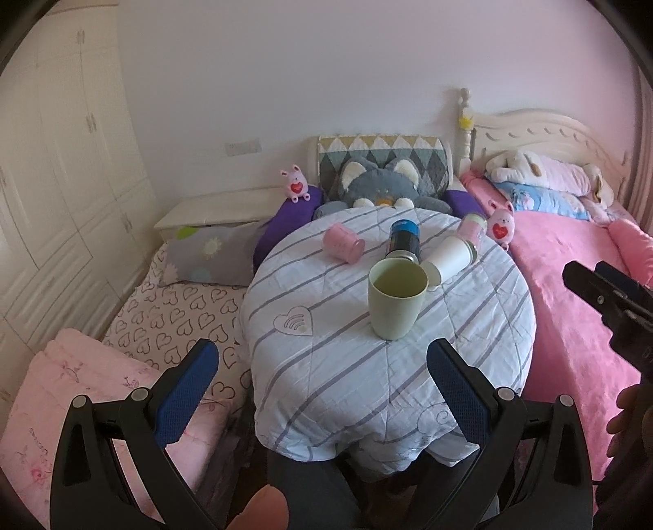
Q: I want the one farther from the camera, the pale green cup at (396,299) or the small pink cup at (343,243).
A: small pink cup
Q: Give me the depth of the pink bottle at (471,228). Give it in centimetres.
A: 45.0
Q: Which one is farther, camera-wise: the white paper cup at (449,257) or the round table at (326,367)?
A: white paper cup
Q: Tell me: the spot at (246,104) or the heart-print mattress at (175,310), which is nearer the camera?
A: heart-print mattress at (175,310)
